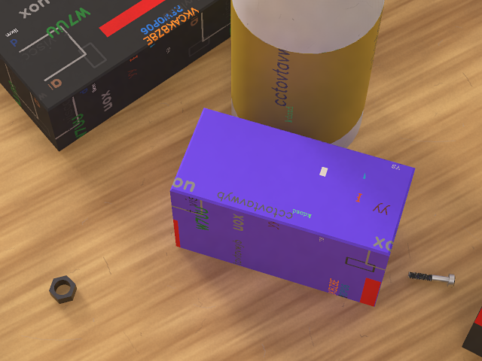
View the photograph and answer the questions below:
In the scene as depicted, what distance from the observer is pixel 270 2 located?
40.2 centimetres

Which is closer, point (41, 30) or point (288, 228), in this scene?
point (288, 228)

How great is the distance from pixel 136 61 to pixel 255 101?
0.060 meters

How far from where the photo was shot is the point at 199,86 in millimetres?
513

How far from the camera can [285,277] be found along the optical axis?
1.524 ft

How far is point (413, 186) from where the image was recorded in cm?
48.9

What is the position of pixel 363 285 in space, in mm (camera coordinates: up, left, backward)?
(-42, -49, -447)

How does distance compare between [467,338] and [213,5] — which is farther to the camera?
[213,5]

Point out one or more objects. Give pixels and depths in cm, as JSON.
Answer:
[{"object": "nut", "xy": [59, 283], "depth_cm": 46.4}, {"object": "bolt", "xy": [434, 277], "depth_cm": 46.4}]

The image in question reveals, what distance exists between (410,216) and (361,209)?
6.3 cm

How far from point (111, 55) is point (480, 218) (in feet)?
0.565

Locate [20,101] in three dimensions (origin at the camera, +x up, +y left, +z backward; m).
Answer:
(0.035, 0.098, -0.499)

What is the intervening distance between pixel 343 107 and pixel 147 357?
129 mm

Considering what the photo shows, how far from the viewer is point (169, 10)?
490 millimetres

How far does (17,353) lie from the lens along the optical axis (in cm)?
45.2

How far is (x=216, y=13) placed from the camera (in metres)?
0.500

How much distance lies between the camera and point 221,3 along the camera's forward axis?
496 millimetres

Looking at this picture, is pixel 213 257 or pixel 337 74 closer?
pixel 337 74
